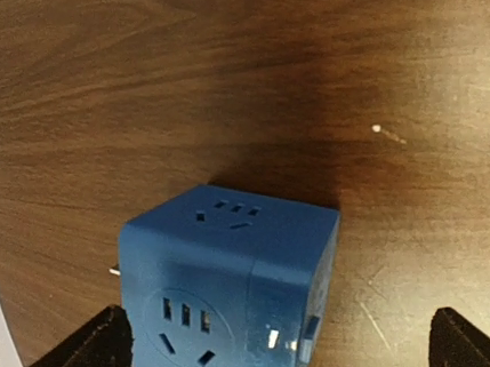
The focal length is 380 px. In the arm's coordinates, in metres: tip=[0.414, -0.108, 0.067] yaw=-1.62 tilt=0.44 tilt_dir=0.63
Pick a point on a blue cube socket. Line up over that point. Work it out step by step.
Blue cube socket: at (226, 270)
Spot straight below the gripper: (280, 333)
Error right in the image ≈ -0.015 m
Error up in the image ≈ 0.017 m
Image right, in the arm's axes = (cos(yaw), sin(yaw)) = (cos(-1.62), sin(-1.62)) = (-0.049, -0.999)
Image up, in the arm's axes = (-sin(yaw), cos(yaw)) = (0.999, -0.049)
Move = error right × image right + error up × image up = -0.015 × (-0.049, -0.999) + 0.017 × (0.999, -0.049) = (0.018, 0.014) m
Goal = tip + move = (0.414, -0.108) + (0.018, 0.014) = (0.432, -0.094) m
Length of the move = √(0.018² + 0.014²) = 0.023 m
Lined up before moving (within 0.02 m)? 0.023 ≥ 0.02, so no
